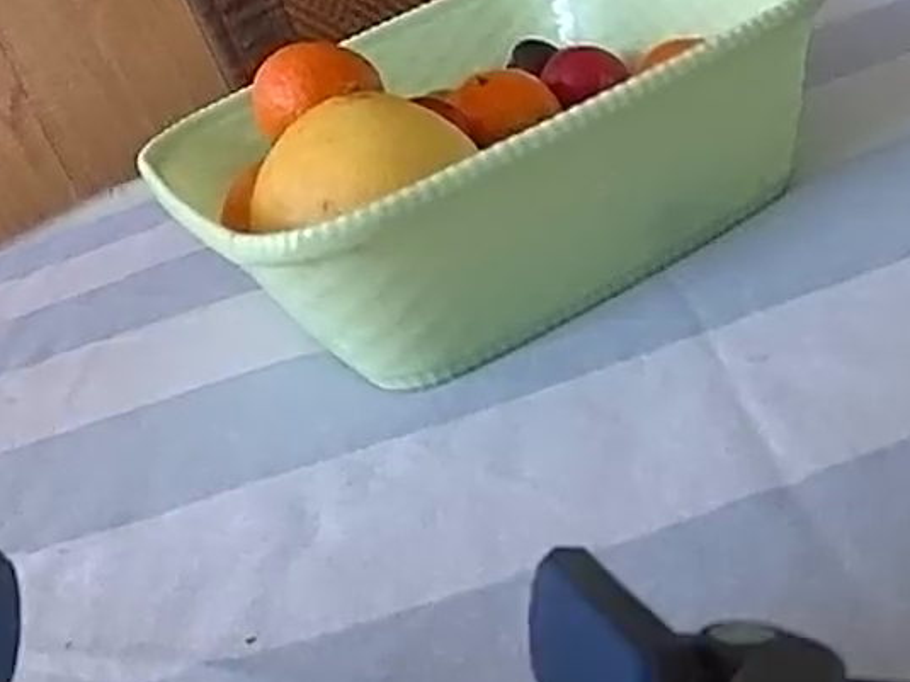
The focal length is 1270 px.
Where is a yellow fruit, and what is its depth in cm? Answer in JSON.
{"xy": [349, 153], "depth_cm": 30.7}
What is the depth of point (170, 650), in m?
0.253
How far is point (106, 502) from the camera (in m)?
0.319
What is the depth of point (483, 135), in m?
0.369
